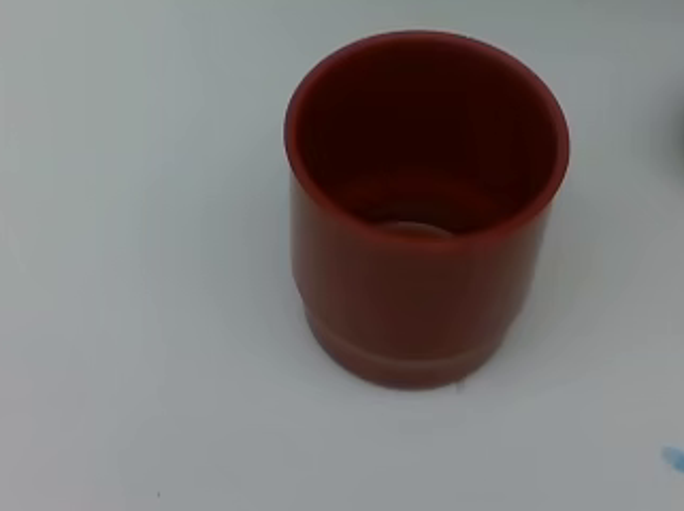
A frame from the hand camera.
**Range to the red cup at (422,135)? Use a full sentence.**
From the lens, the red cup at (422,135) is about 41.7cm away.

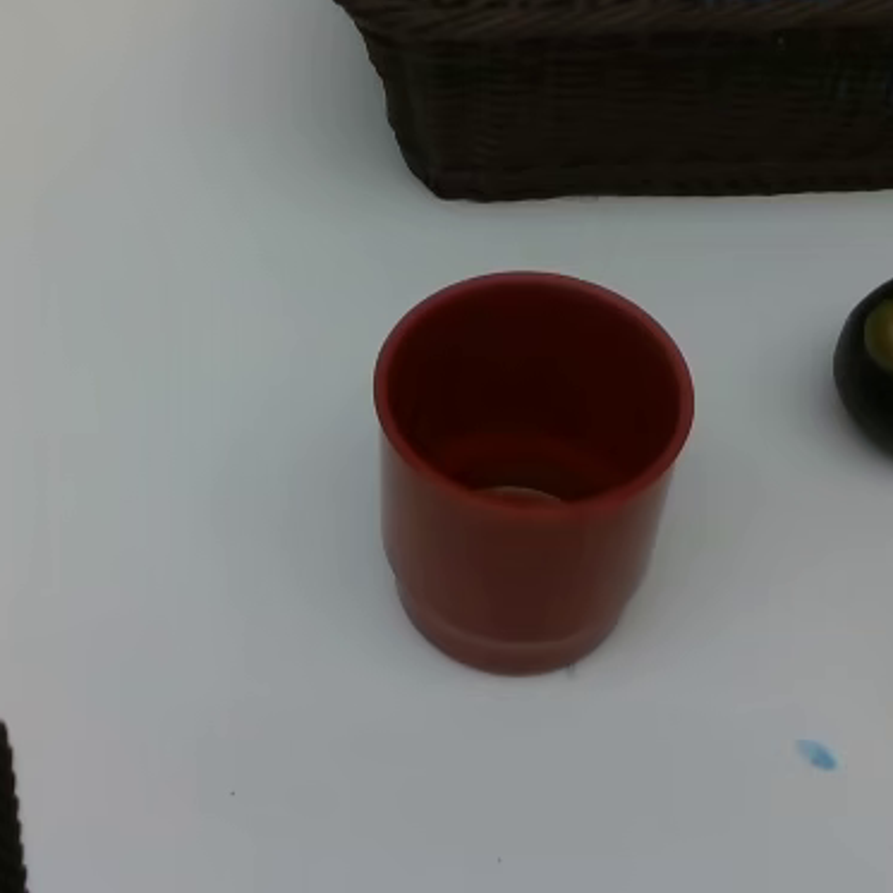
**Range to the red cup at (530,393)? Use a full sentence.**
From the lens, the red cup at (530,393) is about 41.6cm away.

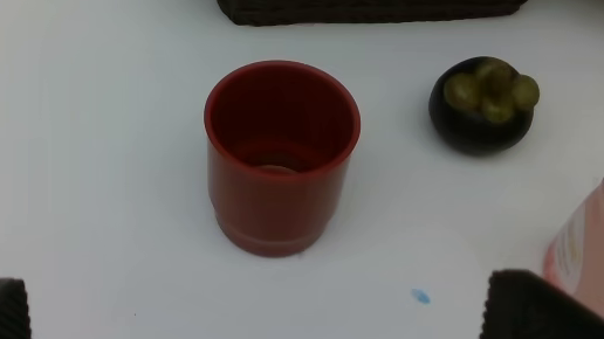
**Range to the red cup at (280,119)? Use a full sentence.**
From the lens, the red cup at (280,119) is about 42.0cm away.

